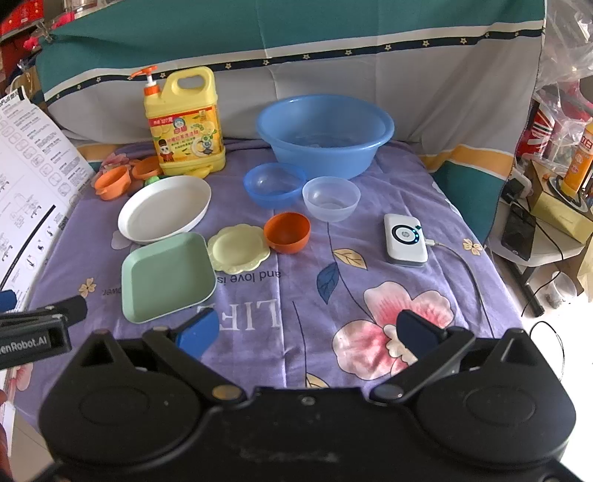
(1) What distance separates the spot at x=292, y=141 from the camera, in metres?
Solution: 0.611 metres.
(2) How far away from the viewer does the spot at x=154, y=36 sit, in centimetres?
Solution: 44.0 centimetres.
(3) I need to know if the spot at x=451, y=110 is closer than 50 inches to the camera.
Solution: Yep.
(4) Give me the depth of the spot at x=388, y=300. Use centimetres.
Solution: 33.4 centimetres.
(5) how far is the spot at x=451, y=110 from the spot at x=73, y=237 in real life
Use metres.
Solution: 0.916 metres.
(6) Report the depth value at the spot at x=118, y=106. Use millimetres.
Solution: 512 millimetres.
